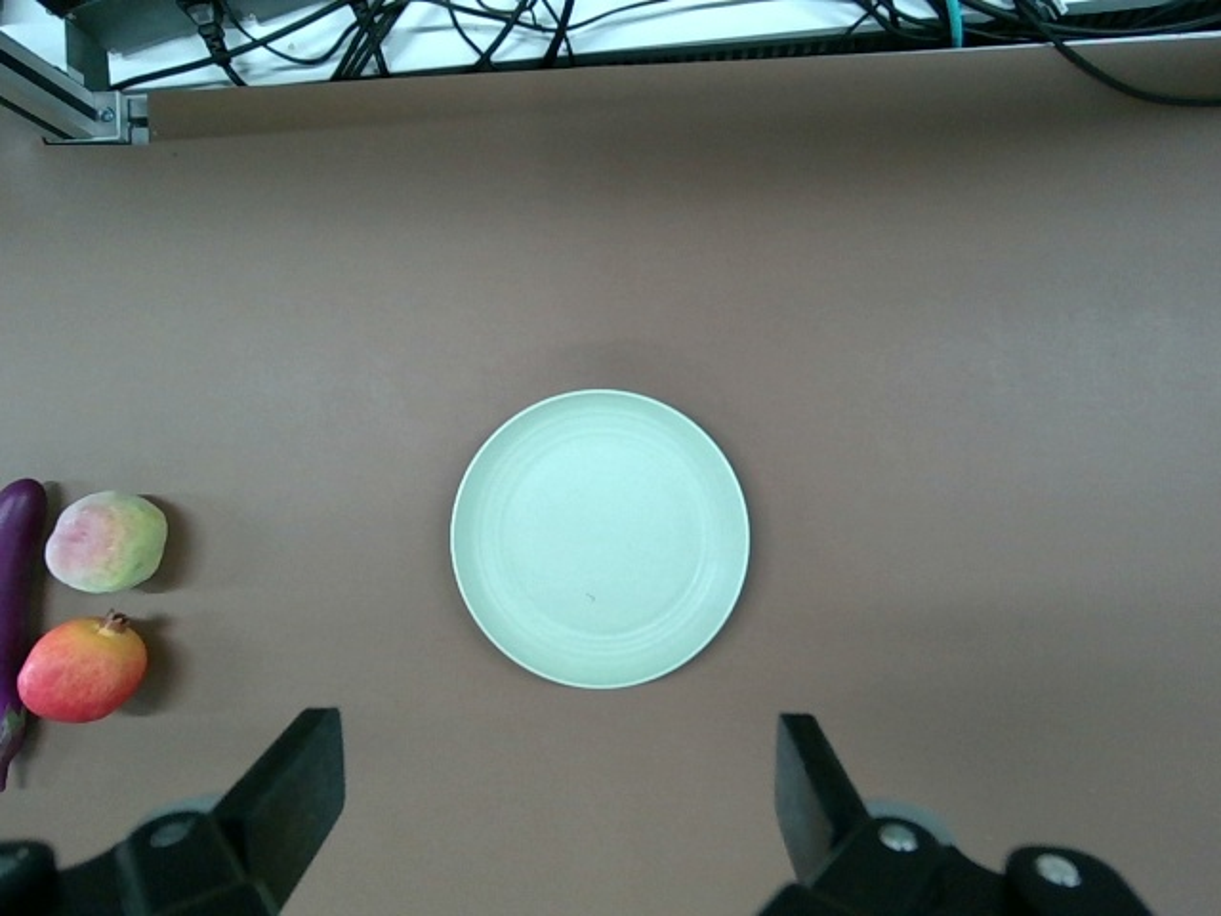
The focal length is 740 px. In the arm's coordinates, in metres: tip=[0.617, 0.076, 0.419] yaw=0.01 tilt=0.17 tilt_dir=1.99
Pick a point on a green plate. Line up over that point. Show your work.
Green plate: pixel (600, 537)
Spot straight below the gripper: (634, 560)
Error right in the picture ≈ -0.027 m
Error up in the picture ≈ 0.017 m
Picture right, in the arm's axes = (cos(yaw), sin(yaw)) = (cos(0.01), sin(0.01)) = (1.000, 0.010)
Picture up, in the arm's axes = (-sin(yaw), cos(yaw)) = (-0.010, 1.000)
Move = error right * picture right + error up * picture up = -0.027 * (1.000, 0.010) + 0.017 * (-0.010, 1.000) = (-0.027, 0.017) m
Target = tip + move = (0.617, 0.076) + (-0.027, 0.017) = (0.590, 0.093) m
Distance to move = sqrt((-0.027)^2 + 0.017^2) = 0.032 m
Lined up to begin with (within 0.02 m)? 0.032 >= 0.02, so no
